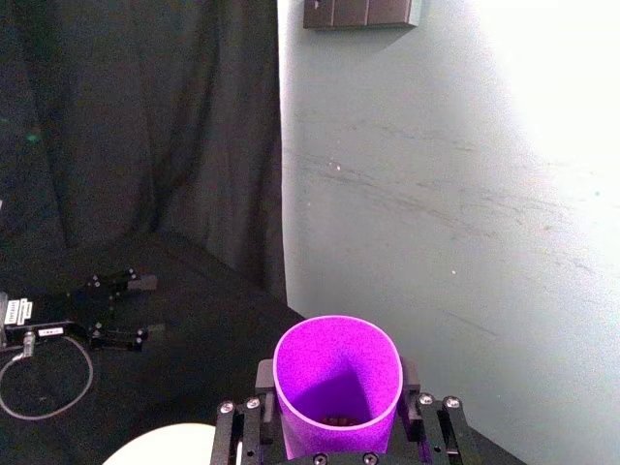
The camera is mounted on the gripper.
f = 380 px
Q1. Which object, the surface at [234, 178] or the cup at [336, 380], has more distance to the camera?
A1. the surface at [234, 178]

Q2. How far away does the surface at [275, 288] sit from the point where this was shot? In inches, please.
A2. around 39 inches

Q3. Can you tell how far the surface at [484, 314] is from the camera? In inches, please.
A3. around 28 inches

Q4. Camera distance of the surface at [451, 393]? In inches, please.
A4. around 32 inches

Q5. Give me the direct distance from the cup at [336, 380] to the surface at [275, 288]. In inches, please.
A5. around 33 inches

